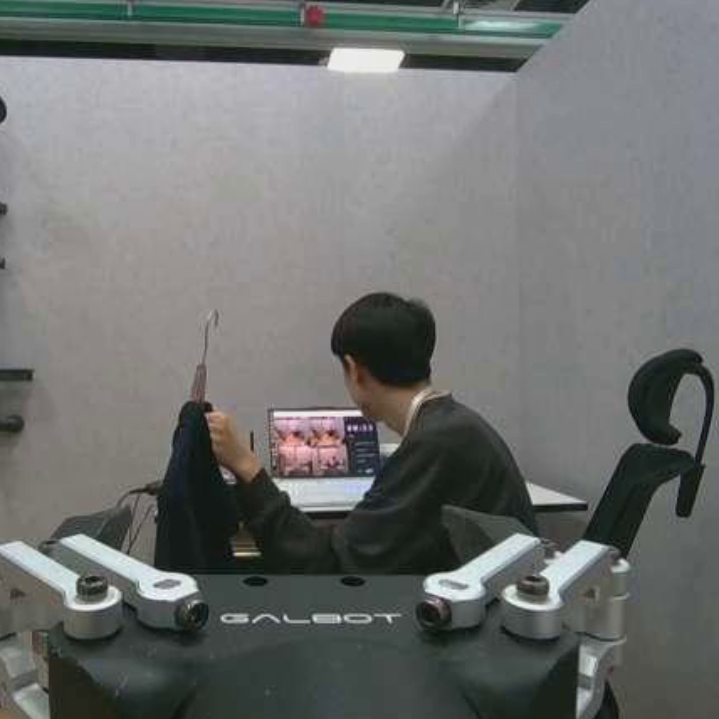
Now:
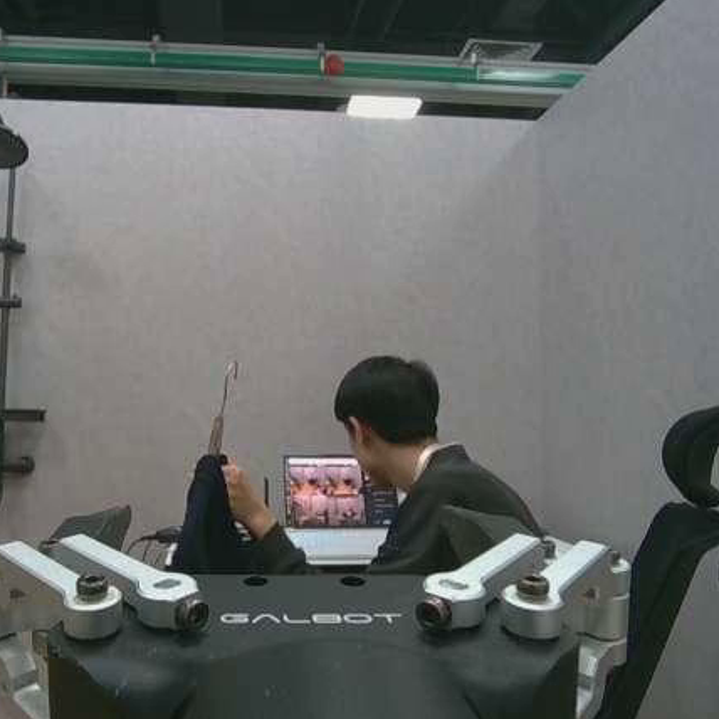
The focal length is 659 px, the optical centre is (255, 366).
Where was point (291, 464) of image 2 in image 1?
[276, 417]
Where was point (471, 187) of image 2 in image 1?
[450, 140]
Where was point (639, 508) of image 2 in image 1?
[610, 450]
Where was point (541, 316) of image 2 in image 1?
[519, 268]
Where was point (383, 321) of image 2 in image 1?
[365, 276]
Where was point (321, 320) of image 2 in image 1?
[304, 275]
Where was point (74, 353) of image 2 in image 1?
[60, 312]
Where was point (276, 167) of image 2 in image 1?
[256, 122]
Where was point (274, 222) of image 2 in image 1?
[255, 178]
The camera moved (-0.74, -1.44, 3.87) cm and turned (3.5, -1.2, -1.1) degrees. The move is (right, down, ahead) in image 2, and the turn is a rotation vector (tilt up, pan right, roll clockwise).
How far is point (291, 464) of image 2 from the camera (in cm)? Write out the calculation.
In image 1: (276, 417)
Lens distortion: small
Corrected for the turn = (276, 417) rotated by (-3.5, 1.2, 1.1) degrees = (289, 458)
Shift in y = 458 − 464 = -6 px, too small to triangulate
Estimated depth ≈ 199.2 cm
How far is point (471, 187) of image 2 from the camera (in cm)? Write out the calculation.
In image 1: (450, 140)
Lens distortion: small
Corrected for the turn = (450, 140) rotated by (-3.5, 1.2, 1.1) degrees = (465, 187)
Shift in x = 465 − 471 = -6 px, too small to triangulate
Estimated depth ≈ 228.1 cm
